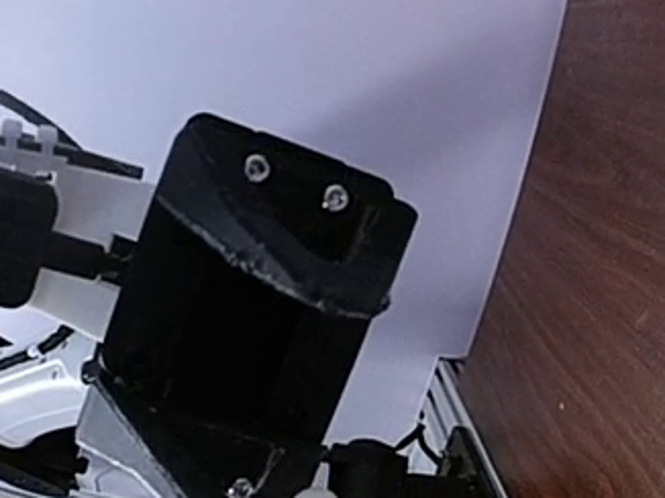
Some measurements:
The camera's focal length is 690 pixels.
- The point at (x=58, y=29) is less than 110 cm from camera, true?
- yes
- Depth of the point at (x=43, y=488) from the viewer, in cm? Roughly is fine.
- Close to 47 cm.
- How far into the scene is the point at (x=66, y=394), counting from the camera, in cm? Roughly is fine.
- About 36 cm.
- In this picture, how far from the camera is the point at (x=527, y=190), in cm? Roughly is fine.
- Its depth is about 63 cm.
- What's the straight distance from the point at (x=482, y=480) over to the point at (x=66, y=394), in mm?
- Estimated: 376 mm.
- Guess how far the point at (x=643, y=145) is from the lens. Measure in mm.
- Around 444 mm.
